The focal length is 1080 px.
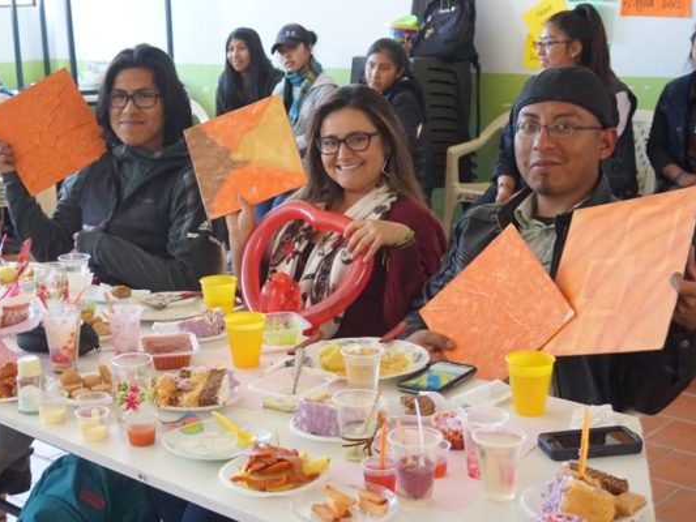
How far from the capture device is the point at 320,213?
275 cm

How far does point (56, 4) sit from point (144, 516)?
24.1 feet

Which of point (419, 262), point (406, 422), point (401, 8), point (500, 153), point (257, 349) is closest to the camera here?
point (406, 422)

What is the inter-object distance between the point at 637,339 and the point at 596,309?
0.13 m

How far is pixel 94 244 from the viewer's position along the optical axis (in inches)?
125

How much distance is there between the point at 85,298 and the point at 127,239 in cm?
60

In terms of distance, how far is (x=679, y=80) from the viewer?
520cm

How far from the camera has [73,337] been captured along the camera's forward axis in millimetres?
2297

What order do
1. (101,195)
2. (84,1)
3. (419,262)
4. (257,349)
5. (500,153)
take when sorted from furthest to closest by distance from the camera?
(84,1)
(500,153)
(101,195)
(419,262)
(257,349)

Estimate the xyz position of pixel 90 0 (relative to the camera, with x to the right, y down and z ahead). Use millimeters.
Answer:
(-2112, -2141, 8778)

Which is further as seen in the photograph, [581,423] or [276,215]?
[276,215]

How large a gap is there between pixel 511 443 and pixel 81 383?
916mm

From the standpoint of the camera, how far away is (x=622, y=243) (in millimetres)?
2126

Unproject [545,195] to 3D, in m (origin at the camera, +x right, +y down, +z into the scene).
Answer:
(0.45, -0.15, 2.47)

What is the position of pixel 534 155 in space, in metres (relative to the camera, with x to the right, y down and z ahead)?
(0.41, -0.23, 2.41)

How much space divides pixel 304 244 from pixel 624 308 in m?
1.04

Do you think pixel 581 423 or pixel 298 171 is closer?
pixel 581 423

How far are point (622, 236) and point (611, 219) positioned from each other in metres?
0.05

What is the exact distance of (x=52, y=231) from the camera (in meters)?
3.42

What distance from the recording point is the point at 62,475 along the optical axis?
2292 mm

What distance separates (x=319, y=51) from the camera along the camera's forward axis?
23.5 ft

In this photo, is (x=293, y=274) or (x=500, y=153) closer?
(x=293, y=274)

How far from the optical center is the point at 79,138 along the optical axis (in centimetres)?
315
